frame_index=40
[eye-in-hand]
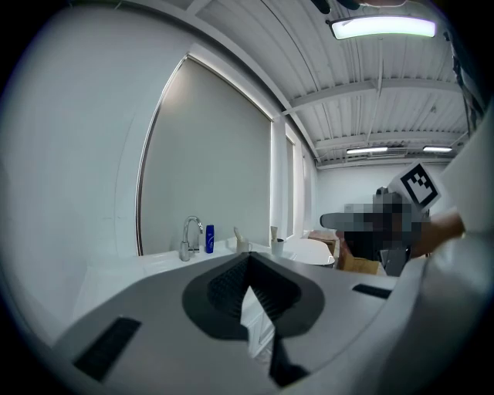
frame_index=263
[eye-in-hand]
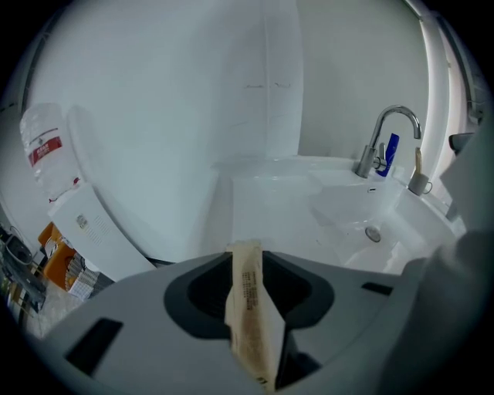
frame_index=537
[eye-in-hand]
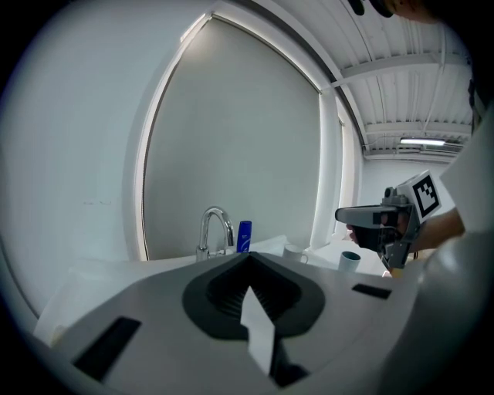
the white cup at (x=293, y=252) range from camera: 433 millimeters
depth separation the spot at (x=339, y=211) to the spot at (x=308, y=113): 814 millimeters
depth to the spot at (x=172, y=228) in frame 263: 520 millimeters
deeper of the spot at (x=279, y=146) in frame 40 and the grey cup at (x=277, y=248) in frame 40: the spot at (x=279, y=146) in frame 40
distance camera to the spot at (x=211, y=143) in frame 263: 318 millimeters
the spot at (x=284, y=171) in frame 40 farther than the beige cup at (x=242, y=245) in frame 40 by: 954 millimeters
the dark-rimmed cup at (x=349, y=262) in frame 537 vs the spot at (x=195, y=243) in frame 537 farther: the spot at (x=195, y=243) in frame 537
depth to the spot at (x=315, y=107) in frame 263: 360 millimeters
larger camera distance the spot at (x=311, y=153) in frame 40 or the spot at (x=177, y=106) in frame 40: the spot at (x=311, y=153) in frame 40
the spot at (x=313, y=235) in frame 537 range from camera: 1265 millimeters
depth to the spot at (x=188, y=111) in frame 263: 259 millimeters
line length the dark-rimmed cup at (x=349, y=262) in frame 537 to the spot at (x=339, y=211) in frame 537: 301 millimeters
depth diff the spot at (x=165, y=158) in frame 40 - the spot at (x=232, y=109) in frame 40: -461 millimeters
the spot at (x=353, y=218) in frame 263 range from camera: 285 millimeters
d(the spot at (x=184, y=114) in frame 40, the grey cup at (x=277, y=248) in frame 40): 1156 millimeters
